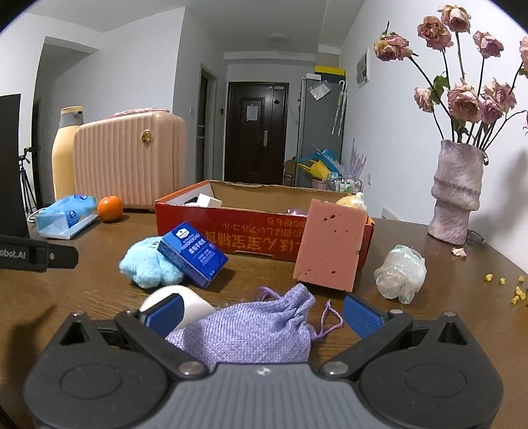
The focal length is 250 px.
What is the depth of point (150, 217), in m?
0.511
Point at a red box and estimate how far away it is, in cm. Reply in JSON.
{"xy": [250, 222], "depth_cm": 33.9}
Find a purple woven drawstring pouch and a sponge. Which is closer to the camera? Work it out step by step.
Purple woven drawstring pouch: pixel (263, 331), depth ≈ 14.7 cm
Sponge: pixel (330, 243), depth ≈ 27.9 cm
Depths: 14.7 < 27.9
Closer: purple woven drawstring pouch
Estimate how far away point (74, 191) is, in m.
0.554
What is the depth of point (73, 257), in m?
0.162
